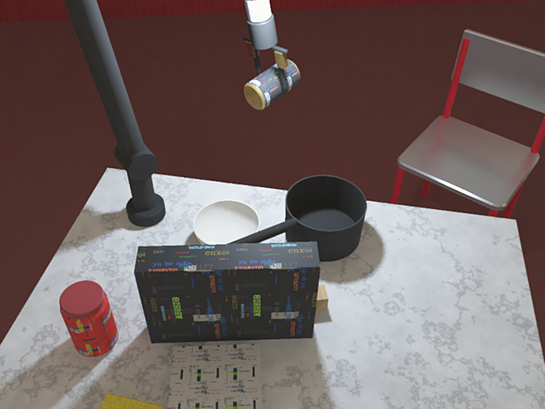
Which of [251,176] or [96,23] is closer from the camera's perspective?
[96,23]

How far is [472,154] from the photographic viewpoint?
220.6cm

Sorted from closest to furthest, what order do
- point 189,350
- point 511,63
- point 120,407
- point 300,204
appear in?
point 120,407 → point 189,350 → point 300,204 → point 511,63

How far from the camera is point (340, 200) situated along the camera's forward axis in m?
1.248

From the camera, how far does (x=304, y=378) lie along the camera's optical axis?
3.185ft

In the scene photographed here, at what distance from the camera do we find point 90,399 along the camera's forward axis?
93.7cm

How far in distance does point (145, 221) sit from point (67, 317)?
1.093 ft

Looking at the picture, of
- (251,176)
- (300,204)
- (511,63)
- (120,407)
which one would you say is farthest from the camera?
(251,176)

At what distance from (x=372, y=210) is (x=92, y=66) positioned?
674mm

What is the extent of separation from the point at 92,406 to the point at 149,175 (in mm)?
454

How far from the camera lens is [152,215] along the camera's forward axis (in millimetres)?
1209

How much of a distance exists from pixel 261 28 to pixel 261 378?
2.212ft

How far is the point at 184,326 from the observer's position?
98.3 centimetres

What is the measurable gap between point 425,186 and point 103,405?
6.765 ft

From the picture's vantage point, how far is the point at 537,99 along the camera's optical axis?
2.100 m

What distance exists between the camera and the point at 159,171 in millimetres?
2812

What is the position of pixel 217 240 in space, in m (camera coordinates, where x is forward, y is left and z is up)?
(1.196, 0.118, -0.078)

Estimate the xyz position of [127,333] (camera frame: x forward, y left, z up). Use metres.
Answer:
(1.031, 0.268, -0.239)

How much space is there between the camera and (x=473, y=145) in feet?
7.374

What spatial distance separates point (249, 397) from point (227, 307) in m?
0.150

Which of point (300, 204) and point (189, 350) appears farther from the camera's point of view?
point (300, 204)

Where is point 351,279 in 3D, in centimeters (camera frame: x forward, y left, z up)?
(113.1, -16.0, -15.1)
